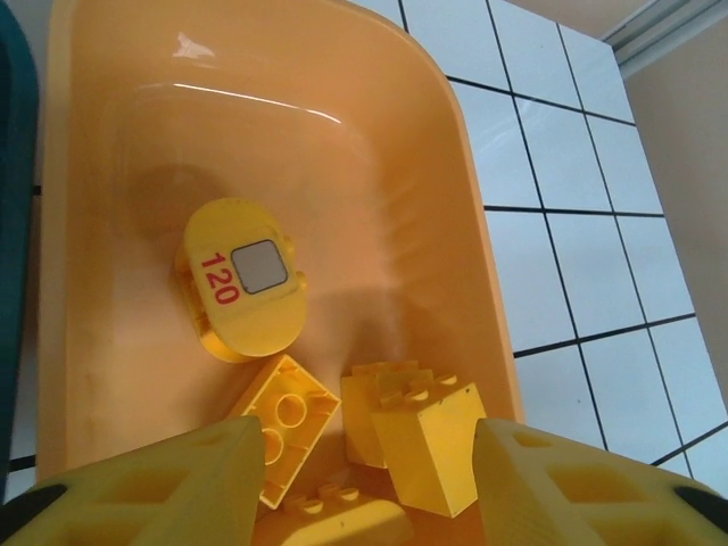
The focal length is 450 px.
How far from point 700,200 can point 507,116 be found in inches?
10.51

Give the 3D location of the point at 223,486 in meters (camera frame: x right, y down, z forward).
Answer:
(-0.022, 0.033, 0.070)

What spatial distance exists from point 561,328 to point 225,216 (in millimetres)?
248

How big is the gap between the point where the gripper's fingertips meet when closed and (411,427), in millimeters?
74

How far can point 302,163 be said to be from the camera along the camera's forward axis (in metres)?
0.235

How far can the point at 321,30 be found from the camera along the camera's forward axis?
0.197 meters

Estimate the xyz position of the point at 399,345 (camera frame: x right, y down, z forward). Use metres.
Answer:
(0.020, 0.036, 0.235)

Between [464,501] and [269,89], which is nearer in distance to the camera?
[464,501]

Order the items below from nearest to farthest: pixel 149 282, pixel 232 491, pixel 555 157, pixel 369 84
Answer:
pixel 232 491, pixel 149 282, pixel 369 84, pixel 555 157

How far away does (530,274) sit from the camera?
1.030 feet

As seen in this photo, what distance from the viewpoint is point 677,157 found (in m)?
0.478

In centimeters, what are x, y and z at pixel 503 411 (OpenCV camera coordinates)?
(5.9, 5.6, 18.7)

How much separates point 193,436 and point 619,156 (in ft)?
1.530

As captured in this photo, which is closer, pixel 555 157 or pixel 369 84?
pixel 369 84

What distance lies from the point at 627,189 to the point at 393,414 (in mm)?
368

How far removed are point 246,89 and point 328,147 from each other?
0.168ft

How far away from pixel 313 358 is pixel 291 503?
62mm

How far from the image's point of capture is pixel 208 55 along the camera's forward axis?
0.637 ft

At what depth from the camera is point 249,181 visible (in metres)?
0.217

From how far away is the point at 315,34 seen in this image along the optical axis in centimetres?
19.9

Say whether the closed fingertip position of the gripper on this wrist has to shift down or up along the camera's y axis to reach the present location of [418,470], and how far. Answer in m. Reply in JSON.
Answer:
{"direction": "down", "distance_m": 0.038}

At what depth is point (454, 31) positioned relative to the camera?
34.0 centimetres

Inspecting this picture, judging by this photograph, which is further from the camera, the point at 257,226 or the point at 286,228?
the point at 286,228

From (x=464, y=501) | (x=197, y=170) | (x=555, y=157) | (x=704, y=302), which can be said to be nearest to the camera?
(x=464, y=501)

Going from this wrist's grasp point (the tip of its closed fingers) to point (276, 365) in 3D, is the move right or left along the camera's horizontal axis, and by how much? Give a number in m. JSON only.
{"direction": "left", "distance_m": 0.035}

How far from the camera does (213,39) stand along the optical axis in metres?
0.188

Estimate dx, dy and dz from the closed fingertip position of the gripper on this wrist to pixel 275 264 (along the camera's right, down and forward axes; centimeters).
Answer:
(-3.5, -3.9, 8.4)
